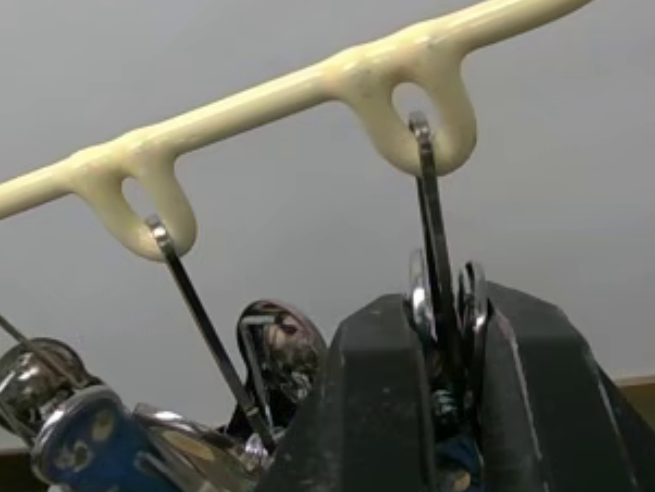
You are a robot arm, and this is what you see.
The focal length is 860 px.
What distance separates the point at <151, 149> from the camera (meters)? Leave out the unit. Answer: 0.138
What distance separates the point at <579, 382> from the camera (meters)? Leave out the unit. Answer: 0.076
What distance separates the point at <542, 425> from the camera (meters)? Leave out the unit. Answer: 0.070
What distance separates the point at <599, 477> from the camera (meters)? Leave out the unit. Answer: 0.065
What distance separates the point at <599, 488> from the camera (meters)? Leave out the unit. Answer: 0.065
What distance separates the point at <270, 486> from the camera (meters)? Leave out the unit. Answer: 0.071
